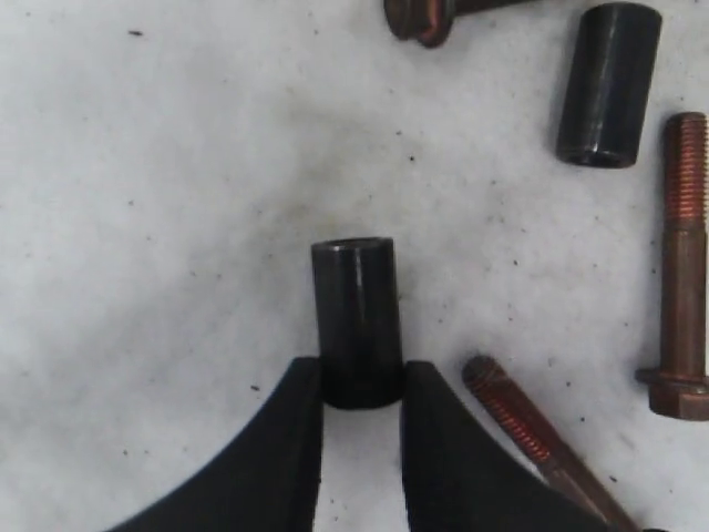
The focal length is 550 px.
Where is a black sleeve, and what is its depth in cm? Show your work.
Pixel: (357, 310)
Edges: (318, 327), (398, 320)
Size in the image = √((398 − 318)² + (327 − 320)²) = 80 px
Actual size ≈ 1.7 cm
Distance from the camera = focal length × actual size / size in the image = 550 × 1.7 / 80 = 11.7 cm
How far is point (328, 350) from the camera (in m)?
0.112
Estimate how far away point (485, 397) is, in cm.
12.9
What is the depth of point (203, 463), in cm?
12.4
